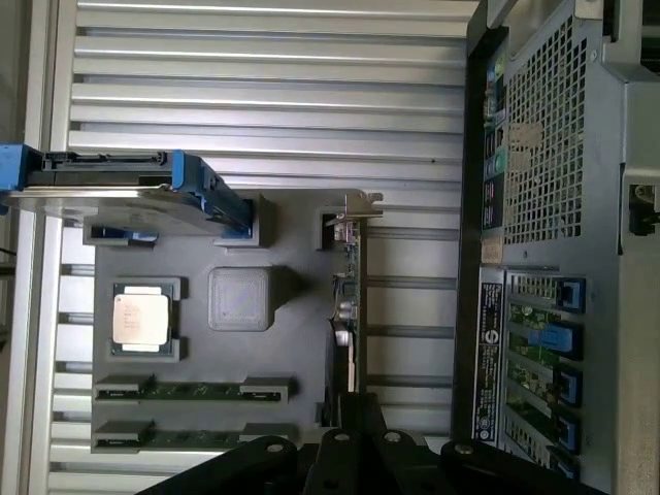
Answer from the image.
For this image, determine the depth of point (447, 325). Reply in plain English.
Roughly 325 millimetres from the viewpoint.
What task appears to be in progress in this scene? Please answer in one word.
Assembly
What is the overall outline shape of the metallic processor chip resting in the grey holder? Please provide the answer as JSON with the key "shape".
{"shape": "rectangle"}
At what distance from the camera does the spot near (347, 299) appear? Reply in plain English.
It's 253 millimetres away.
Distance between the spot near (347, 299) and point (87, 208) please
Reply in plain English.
I get 153 millimetres.
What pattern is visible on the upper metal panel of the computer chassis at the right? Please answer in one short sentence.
The panel has a grid-like pattern of small perforations.
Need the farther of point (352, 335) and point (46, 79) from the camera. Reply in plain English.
It's point (46, 79).
